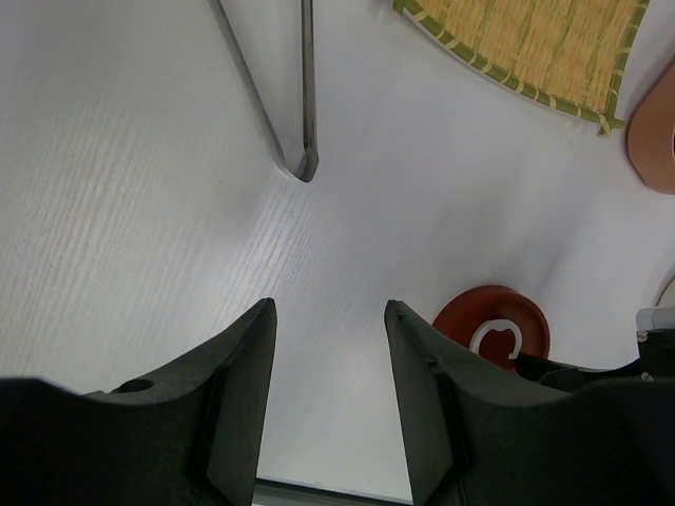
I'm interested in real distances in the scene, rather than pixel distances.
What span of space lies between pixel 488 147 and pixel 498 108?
0.030 metres

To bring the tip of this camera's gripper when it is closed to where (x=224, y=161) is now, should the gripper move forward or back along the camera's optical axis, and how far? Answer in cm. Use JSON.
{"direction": "forward", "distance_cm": 10.8}

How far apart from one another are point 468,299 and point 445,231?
0.200 ft

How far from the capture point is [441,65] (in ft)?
0.946

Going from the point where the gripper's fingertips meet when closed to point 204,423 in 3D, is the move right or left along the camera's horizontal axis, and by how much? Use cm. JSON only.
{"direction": "left", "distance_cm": 2.1}

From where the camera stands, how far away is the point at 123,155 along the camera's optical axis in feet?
0.782

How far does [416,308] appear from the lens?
1.081 ft

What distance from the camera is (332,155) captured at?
10.96 inches

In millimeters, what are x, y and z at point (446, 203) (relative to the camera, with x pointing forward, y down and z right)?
(316, -41, 83)

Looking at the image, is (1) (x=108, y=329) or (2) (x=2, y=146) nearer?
(2) (x=2, y=146)

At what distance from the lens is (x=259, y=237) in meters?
0.276

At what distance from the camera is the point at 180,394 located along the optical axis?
0.065m

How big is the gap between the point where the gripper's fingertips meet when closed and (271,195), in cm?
14.3

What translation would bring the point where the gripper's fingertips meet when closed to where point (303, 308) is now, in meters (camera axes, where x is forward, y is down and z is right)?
(0.148, 0.018, -0.024)

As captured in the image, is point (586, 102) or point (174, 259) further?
point (586, 102)

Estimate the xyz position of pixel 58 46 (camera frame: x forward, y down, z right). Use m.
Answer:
(0.216, -0.112, -0.149)

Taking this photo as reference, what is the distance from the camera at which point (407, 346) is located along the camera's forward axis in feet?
0.369

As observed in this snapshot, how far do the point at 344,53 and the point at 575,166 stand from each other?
22.2 cm

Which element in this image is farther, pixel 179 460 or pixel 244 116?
pixel 244 116

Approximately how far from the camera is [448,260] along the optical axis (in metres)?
0.329

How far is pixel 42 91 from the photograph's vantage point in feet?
0.718

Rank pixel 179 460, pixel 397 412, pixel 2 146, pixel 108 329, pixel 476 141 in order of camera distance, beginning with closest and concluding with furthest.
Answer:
pixel 179 460 < pixel 2 146 < pixel 108 329 < pixel 476 141 < pixel 397 412

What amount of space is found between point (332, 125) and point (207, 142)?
0.268 feet

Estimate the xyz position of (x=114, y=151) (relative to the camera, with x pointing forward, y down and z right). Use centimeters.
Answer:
(23.6, -6.1, -13.0)

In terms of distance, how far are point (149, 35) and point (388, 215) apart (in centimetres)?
18.7

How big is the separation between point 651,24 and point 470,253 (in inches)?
9.61

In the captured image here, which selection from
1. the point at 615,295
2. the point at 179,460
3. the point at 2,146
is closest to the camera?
the point at 179,460
